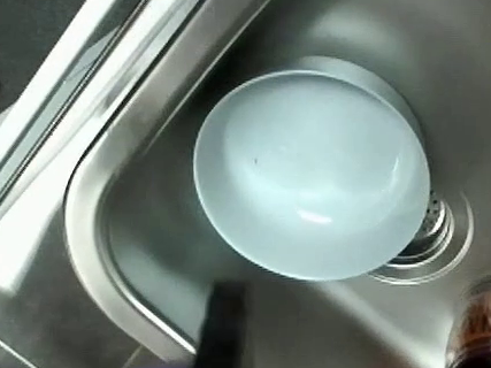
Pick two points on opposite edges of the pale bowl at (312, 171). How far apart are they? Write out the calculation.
Physical size ≈ 17.3 cm
Edges: (273, 71), (352, 276)
Size in pixels = √((352 − 273)² + (276 − 71)²) = 220 px
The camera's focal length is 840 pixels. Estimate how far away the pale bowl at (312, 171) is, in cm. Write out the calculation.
Distance = focal length × physical size ÷ size in pixels = 840 × 17.3 ÷ 220 = 66.1 cm
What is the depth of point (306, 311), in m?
0.765
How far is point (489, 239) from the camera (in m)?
0.698
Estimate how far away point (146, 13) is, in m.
0.536
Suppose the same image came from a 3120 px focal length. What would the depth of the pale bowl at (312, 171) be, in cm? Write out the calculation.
Distance = focal length × physical size ÷ size in pixels = 3120 × 17.3 ÷ 220 = 245.3 cm
